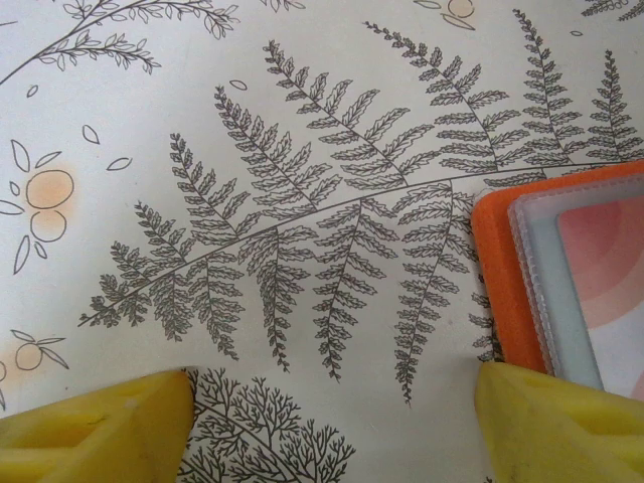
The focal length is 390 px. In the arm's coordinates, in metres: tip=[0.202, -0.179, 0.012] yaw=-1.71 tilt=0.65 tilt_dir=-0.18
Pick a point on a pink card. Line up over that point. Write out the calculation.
Pink card: pixel (602, 235)
Where the gripper would land: (332, 384)
Gap right in the picture ≈ 0.063 m
Gap up in the picture ≈ 0.034 m
Picture right, in the arm's axes = (cos(yaw), sin(yaw)) = (cos(-1.71), sin(-1.71)) = (-0.139, -0.990)
Picture up, in the arm's axes = (-sin(yaw), cos(yaw)) = (0.990, -0.139)
Move = gap right * picture right + gap up * picture up = 0.063 * (-0.139, -0.990) + 0.034 * (0.990, -0.139) = (0.025, -0.067) m
New position = tip + move = (0.202, -0.179) + (0.025, -0.067) = (0.227, -0.246) m
Distance to move = sqrt(0.025^2 + (-0.067)^2) = 0.072 m
Lined up before moving (within 0.02 m)? 0.072 >= 0.02, so no
